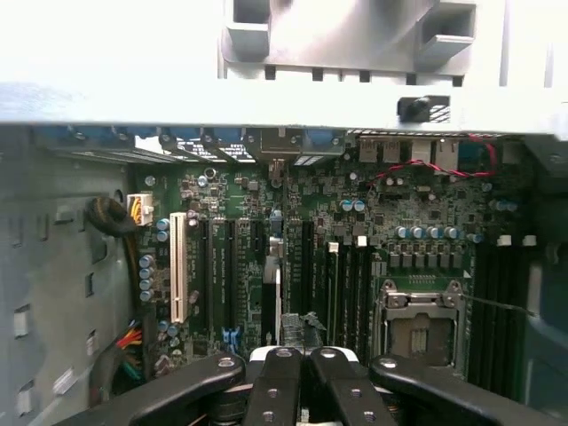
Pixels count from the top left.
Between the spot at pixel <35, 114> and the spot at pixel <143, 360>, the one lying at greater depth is the spot at pixel <143, 360>.
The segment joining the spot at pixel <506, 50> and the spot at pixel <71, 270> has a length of 36.9 centimeters.
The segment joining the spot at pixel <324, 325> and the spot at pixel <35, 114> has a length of 23.7 centimeters.
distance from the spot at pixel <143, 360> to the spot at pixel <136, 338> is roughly 2.2 centimeters
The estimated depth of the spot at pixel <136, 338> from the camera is 25.5 centimeters.
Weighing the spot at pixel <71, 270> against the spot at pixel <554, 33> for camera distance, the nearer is the spot at pixel <71, 270>.
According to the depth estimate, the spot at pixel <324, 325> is 28.5 centimeters from the camera.
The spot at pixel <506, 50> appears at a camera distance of 29.3 centimeters.
